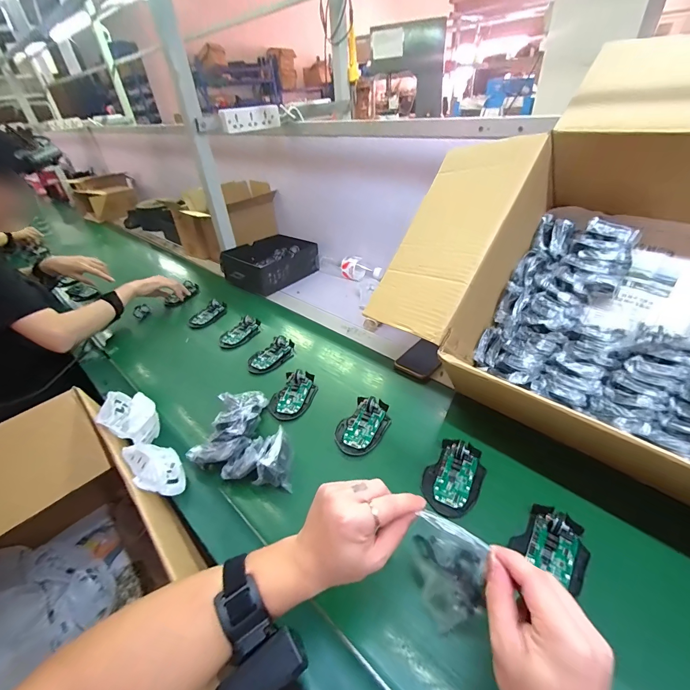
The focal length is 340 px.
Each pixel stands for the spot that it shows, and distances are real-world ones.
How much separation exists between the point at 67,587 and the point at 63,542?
10.0 centimetres

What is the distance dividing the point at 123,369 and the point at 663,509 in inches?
41.37

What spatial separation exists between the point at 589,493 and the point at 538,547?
0.792ft

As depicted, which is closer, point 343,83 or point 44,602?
point 44,602

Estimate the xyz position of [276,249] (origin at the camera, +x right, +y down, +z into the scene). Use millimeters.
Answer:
(-227, -317, 1134)

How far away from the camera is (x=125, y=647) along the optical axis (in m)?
0.273

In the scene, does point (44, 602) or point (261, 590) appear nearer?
point (261, 590)

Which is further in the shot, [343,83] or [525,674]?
[343,83]

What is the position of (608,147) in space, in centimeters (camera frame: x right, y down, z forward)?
(44.6, -33.4, 58.1)

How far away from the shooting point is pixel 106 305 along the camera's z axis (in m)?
0.807

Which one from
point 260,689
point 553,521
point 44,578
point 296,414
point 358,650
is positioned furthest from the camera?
point 44,578

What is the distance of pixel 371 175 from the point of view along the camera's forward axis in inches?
37.28

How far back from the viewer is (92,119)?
5.900ft

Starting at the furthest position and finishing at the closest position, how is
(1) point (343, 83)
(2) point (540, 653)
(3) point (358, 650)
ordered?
(1) point (343, 83) → (3) point (358, 650) → (2) point (540, 653)

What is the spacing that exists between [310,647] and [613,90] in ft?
2.543

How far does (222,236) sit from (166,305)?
0.840 feet

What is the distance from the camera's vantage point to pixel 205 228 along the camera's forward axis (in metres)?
1.119

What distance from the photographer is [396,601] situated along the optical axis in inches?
15.16

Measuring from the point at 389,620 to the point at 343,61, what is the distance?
1.334 meters

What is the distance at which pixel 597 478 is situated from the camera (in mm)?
562

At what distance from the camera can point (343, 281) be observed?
986 mm

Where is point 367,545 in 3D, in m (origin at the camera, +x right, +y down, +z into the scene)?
(0.021, 0.187, 0.321)

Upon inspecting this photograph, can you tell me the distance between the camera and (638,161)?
57.2 centimetres
